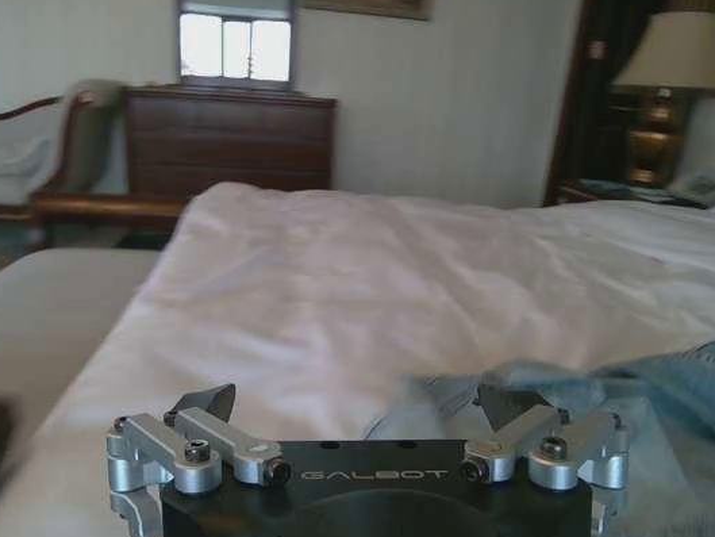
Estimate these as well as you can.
From where the picture was taken, the spot at (485, 50) is about 352 cm away.
From the lens, the spot at (668, 77) is about 226 cm away.
The spot at (410, 22) sits 339 cm from the camera.
